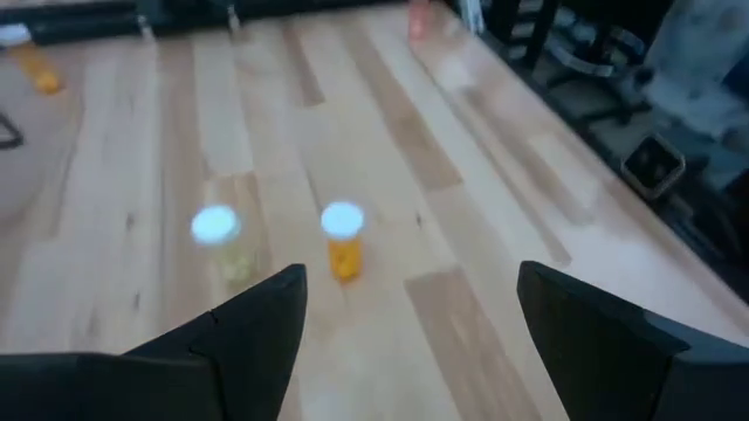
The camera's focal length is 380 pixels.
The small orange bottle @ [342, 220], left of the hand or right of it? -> left
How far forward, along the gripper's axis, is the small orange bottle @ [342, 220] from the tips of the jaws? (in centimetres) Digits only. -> 12.2
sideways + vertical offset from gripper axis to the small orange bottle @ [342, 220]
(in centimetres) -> left 3.3 and down 2.8
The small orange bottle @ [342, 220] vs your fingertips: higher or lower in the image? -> higher
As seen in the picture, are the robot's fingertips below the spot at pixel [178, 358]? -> no
